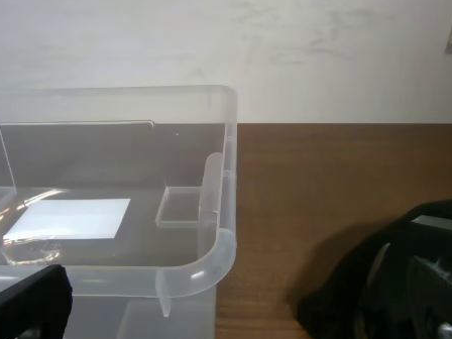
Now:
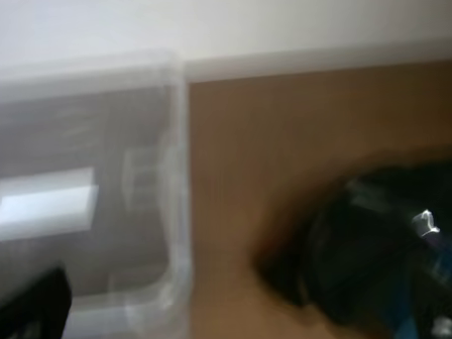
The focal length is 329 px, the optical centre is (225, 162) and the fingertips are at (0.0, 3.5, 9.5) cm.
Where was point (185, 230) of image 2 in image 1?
[230, 213]
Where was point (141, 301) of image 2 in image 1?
[173, 273]
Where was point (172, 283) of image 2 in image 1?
[208, 262]
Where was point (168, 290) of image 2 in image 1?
[205, 266]
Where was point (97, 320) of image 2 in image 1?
[123, 278]
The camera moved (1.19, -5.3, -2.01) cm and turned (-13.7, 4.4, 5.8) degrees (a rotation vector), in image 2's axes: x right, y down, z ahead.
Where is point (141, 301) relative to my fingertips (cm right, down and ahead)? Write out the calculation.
Same point in image 1: (173, 273)
Lens distortion: small
With the camera's turn undone = (173, 273) rotated by (13.7, -4.4, -5.8) degrees = (157, 197)
Disparity in y = 197 - 301 = -104 px
Pixels from centre = 197 - 162 = 35 px
Depth = (focal length · move down - pixels from centre · move ahead) / disparity = (329 · (-5.3) - 35 · (-2.01)) / (-104) = (-1743.7 - (-70.35)) / (-104) = -1673.35 / (-104) = 16.1 cm
Right of the camera = (x - centre x) · depth / focal length = (141 - 225) · 16.1 / 329 = -4.1 cm
Down from the camera = (y - centre y) · depth / focal length = (301 - 162) · 16.1 / 329 = 6.8 cm
Offset = (right, down, depth) - fingertips = (-4.1, 6.8, 16.1) - (0.0, 3.5, 9.5) = (-4.1, 3.3, 6.6) cm
Would the fingertips close on that exact spot? no
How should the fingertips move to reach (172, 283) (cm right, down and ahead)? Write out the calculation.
Same point in image 1: (208, 262)
Lens distortion: small
With the camera's turn undone = (208, 262) rotated by (13.7, -4.4, -5.8) degrees = (190, 183)
Disparity in y = 183 - 283 = -100 px
Pixels from centre = 183 - 162 = 21 px
Depth = (focal length · move down - pixels from centre · move ahead) / disparity = (329 · (-5.3) - 21 · (-2.01)) / (-100) = (-1743.7 - (-42.21)) / (-100) = -1701.49 / (-100) = 17.0 cm
Right of the camera = (x - centre x) · depth / focal length = (172 - 225) · 17.0 / 329 = -2.7 cm
Down from the camera = (y - centre y) · depth / focal length = (283 - 162) · 17.0 / 329 = 6.3 cm
Offset = (right, down, depth) - fingertips = (-2.7, 6.3, 17.0) - (0.0, 3.5, 9.5) = (-2.7, 2.8, 7.5) cm
Would the fingertips close on that exact spot? no
